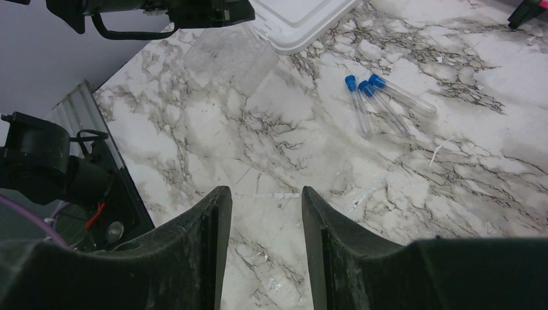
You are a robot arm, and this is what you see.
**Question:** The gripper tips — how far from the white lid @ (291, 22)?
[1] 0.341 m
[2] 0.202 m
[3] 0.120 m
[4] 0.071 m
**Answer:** [1]

